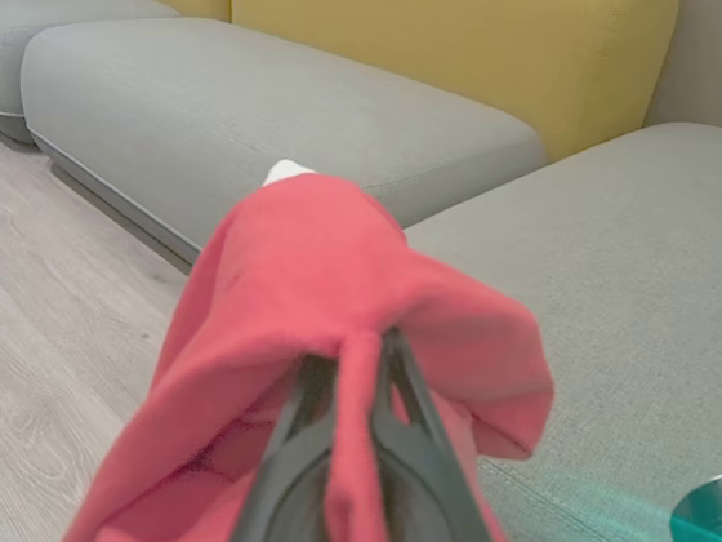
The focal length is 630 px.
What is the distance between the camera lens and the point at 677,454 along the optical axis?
1.434 feet

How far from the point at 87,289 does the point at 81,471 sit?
438mm

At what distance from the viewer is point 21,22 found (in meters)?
1.533

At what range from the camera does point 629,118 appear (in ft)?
4.173

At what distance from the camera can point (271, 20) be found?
66.91 inches

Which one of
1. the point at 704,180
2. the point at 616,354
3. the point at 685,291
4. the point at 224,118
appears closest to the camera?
the point at 616,354

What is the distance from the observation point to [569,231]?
2.311 feet

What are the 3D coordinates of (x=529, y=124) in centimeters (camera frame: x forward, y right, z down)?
(122.6, 32.8, -28.8)

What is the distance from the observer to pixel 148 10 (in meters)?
1.711

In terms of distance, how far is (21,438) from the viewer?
2.815ft

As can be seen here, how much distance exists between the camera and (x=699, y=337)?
54.9 cm

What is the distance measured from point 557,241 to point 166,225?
768 mm

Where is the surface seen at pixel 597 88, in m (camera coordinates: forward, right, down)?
(1.155, 0.437, -0.340)

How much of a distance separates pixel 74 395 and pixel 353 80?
74.1 cm

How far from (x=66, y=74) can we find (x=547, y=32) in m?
0.994

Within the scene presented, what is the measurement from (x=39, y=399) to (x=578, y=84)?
1040mm

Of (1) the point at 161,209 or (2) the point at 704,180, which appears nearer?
(2) the point at 704,180

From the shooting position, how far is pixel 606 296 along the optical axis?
0.592 m

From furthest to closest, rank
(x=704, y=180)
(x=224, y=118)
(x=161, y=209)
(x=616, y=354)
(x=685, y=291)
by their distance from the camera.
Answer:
(x=161, y=209)
(x=224, y=118)
(x=704, y=180)
(x=685, y=291)
(x=616, y=354)

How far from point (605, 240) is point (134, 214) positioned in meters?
0.933

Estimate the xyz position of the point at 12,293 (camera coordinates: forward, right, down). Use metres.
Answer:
(1.141, -0.626, 0.040)

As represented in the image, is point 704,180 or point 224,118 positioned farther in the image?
point 224,118

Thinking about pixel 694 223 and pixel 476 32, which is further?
pixel 476 32
